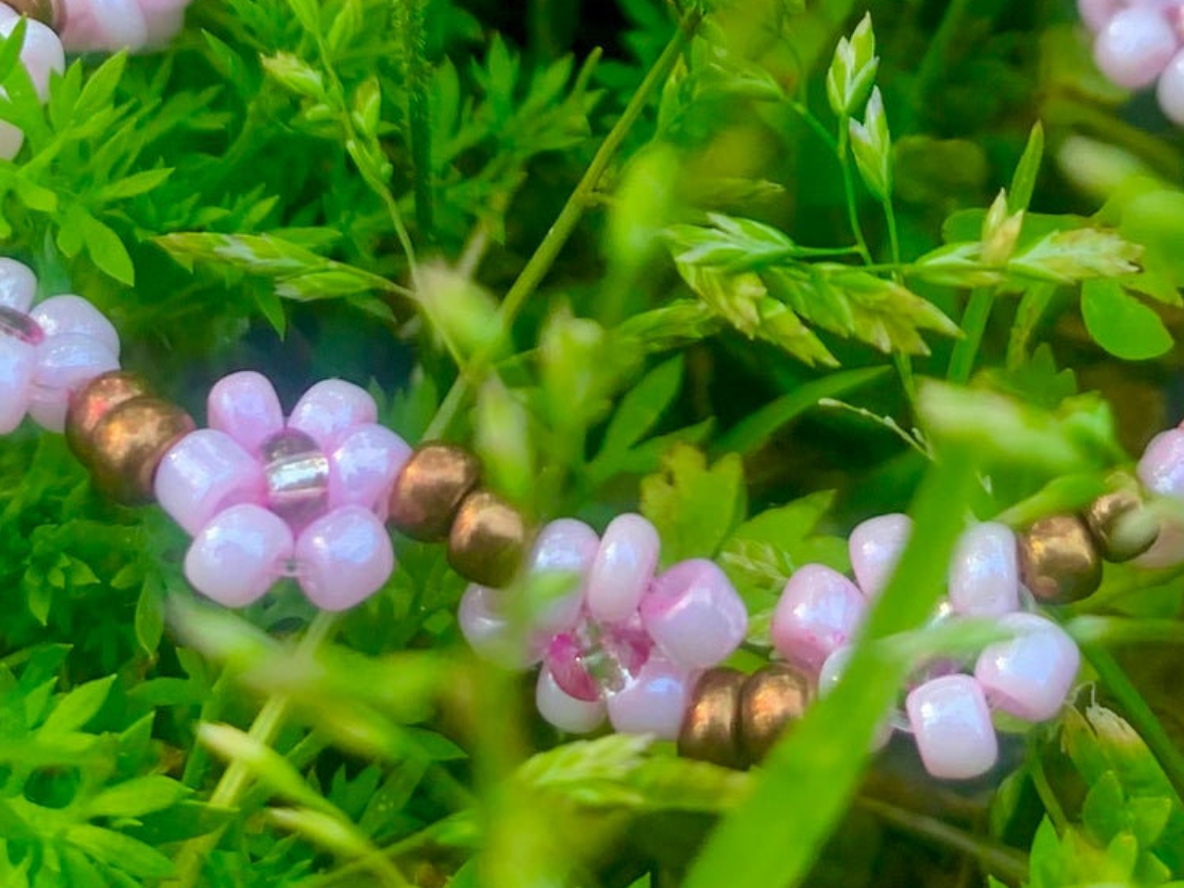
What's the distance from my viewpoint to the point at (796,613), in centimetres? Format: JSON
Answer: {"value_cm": 13}
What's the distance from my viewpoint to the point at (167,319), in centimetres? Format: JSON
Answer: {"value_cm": 14}
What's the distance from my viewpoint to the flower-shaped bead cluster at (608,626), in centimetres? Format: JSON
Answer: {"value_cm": 13}
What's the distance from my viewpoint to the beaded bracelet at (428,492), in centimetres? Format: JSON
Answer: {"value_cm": 12}
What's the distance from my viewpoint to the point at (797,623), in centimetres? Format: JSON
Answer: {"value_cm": 13}
